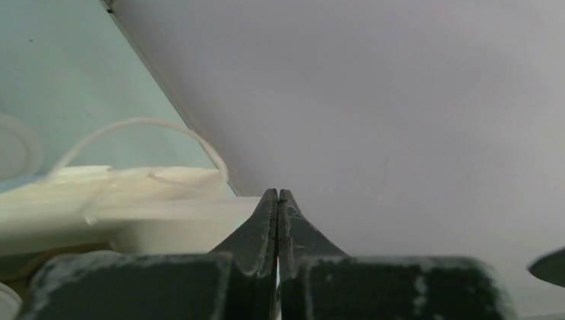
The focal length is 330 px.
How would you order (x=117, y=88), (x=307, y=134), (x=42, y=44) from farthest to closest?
(x=307, y=134) → (x=117, y=88) → (x=42, y=44)

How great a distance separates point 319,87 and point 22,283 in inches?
19.86

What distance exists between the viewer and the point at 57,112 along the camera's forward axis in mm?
472

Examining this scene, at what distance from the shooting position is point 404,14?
1.671ft

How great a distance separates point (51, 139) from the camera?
450 mm

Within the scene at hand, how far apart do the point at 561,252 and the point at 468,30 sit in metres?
0.384

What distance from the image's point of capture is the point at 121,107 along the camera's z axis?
56.3 cm

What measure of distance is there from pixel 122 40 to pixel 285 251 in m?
0.679

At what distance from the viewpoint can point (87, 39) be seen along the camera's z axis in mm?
565

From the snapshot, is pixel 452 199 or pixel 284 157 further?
pixel 284 157

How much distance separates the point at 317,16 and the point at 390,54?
0.140 m

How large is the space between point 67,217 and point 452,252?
661mm

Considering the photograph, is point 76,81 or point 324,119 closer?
point 76,81

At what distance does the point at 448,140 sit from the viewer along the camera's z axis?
565mm

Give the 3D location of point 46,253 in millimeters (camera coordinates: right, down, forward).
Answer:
(-255, 101, 350)

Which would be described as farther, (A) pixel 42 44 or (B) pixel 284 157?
(B) pixel 284 157

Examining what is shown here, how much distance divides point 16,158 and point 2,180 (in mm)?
32

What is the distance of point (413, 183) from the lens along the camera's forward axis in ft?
2.037

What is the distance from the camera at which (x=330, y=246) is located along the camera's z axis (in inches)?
3.26

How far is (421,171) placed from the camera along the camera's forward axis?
0.606 m

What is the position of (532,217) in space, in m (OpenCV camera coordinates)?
(0.439, 0.100, 0.568)

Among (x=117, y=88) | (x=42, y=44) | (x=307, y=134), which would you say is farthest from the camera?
(x=307, y=134)

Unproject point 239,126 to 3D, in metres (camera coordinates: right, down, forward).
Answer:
(-0.092, -0.072, 0.704)
